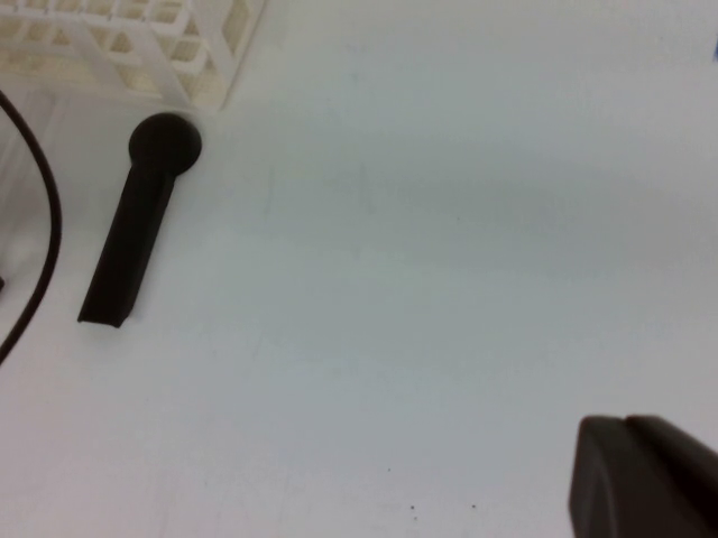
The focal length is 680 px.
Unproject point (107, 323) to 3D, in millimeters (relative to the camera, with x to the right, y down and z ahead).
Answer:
(-139, 27, 389)

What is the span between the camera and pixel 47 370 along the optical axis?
1.298 ft

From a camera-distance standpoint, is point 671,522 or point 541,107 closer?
point 671,522

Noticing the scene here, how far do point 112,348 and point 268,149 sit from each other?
0.154 m

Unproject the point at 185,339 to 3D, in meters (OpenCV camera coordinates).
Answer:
(-0.095, 0.036, 0.391)

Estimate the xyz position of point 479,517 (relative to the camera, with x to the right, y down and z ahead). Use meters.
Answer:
(0.064, 0.119, 0.337)

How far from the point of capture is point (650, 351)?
1.166 feet

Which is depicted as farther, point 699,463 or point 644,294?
point 644,294

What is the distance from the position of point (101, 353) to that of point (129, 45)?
0.613 ft

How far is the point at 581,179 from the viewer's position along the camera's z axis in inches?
15.64

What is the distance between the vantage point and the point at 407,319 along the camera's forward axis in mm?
377

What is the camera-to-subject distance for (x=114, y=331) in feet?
1.310

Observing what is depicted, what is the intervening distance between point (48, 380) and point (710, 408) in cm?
35.7

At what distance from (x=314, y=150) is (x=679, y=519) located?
1.209ft

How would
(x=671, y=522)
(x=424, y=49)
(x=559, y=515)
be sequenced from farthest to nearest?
(x=424, y=49) → (x=559, y=515) → (x=671, y=522)

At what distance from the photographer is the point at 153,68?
0.414 meters

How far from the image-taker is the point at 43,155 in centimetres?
45.3

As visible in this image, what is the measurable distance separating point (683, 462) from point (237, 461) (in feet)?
0.971

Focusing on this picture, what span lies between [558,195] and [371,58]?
0.503ft

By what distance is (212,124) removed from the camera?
0.444 metres

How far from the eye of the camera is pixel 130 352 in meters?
0.392

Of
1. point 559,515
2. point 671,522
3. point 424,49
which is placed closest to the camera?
point 671,522

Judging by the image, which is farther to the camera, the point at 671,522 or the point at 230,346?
the point at 230,346
